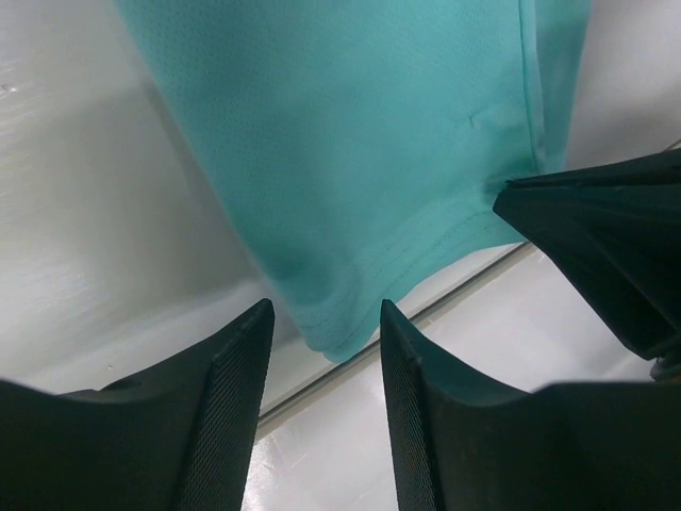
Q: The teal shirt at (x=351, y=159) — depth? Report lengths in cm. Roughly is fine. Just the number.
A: 15
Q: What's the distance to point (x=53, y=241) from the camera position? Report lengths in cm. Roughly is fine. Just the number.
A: 11
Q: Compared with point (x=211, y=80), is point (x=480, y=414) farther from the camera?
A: no
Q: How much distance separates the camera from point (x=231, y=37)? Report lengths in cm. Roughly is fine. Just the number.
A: 11
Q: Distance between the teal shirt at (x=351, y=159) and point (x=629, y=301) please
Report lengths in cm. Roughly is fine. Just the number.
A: 12
